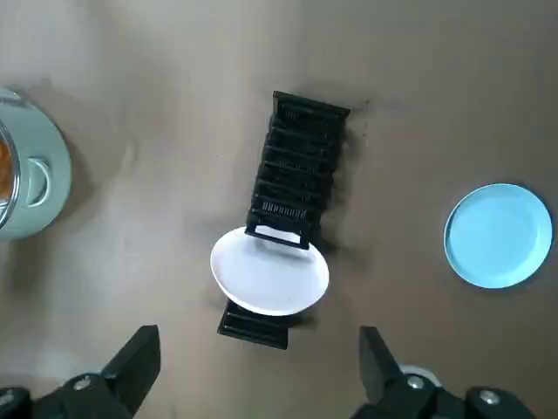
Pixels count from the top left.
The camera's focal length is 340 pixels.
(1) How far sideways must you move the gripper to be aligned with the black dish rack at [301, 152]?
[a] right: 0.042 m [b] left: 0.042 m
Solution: a
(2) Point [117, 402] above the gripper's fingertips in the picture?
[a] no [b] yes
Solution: a
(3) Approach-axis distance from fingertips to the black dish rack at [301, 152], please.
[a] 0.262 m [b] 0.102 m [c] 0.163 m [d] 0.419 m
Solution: d
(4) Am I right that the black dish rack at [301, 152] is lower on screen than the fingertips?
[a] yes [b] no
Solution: b
